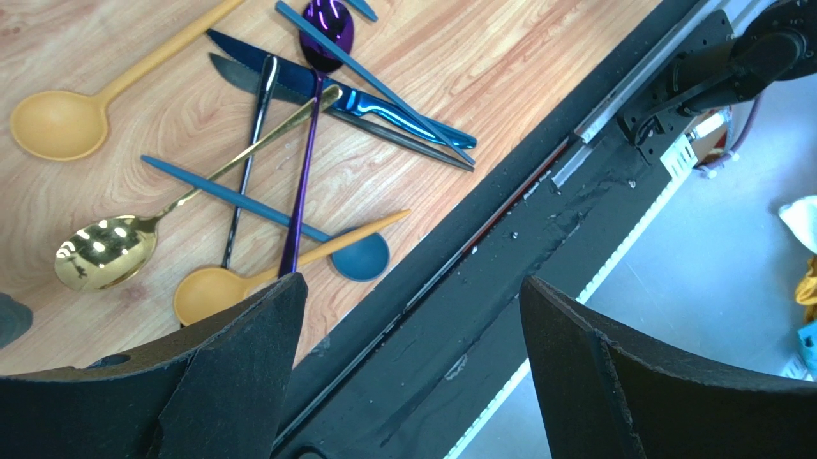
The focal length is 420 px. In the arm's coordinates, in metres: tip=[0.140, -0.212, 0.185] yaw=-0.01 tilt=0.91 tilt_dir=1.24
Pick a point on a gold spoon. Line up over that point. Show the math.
Gold spoon: at (105, 250)
Going straight down, the gripper lands at: (328, 253)
Gap right in the image ≈ -0.133 m
Gap up in the image ≈ 0.005 m
Image right, in the arm's axes = (cos(yaw), sin(yaw)) = (cos(-0.01), sin(-0.01)) = (1.000, -0.010)
Image up, in the arm's axes = (-sin(yaw), cos(yaw)) = (0.010, 1.000)
Move = gap right · image right + gap up · image up = -0.133 · (1.000, -0.010) + 0.005 · (0.010, 1.000) = (-0.133, 0.006) m
Target = tip + move = (0.140, -0.212) + (-0.133, 0.006) = (0.007, -0.206) m
Distance to move = √((-0.133)² + 0.006²) = 0.133 m
Lined up already (within 0.02 m)? 0.133 ≥ 0.02, so no
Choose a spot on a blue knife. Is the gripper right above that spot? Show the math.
Blue knife: at (383, 105)
Going straight down, the gripper lands at: (328, 253)
Gap right in the image ≈ 0.042 m
Gap up in the image ≈ 0.113 m
Image right, in the arm's axes = (cos(yaw), sin(yaw)) = (cos(-0.01), sin(-0.01)) = (1.000, -0.010)
Image up, in the arm's axes = (-sin(yaw), cos(yaw)) = (0.010, 1.000)
Move = gap right · image right + gap up · image up = 0.042 · (1.000, -0.010) + 0.113 · (0.010, 1.000) = (0.043, 0.113) m
Target = tip + move = (0.140, -0.212) + (0.043, 0.113) = (0.183, -0.099) m
Distance to move = √(0.043² + 0.113²) = 0.121 m
Lined up (within 0.02 m)? 0.121 ≥ 0.02, so no
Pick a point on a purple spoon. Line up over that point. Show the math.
Purple spoon: at (327, 23)
Going straight down, the gripper lands at: (328, 253)
Gap right in the image ≈ -0.004 m
Gap up in the image ≈ 0.164 m
Image right, in the arm's axes = (cos(yaw), sin(yaw)) = (cos(-0.01), sin(-0.01)) = (1.000, -0.010)
Image up, in the arm's axes = (-sin(yaw), cos(yaw)) = (0.010, 1.000)
Move = gap right · image right + gap up · image up = -0.004 · (1.000, -0.010) + 0.164 · (0.010, 1.000) = (-0.002, 0.164) m
Target = tip + move = (0.140, -0.212) + (-0.002, 0.164) = (0.138, -0.048) m
Distance to move = √((-0.002)² + 0.164²) = 0.164 m
Lined up already (within 0.02 m)? 0.164 ≥ 0.02, so no
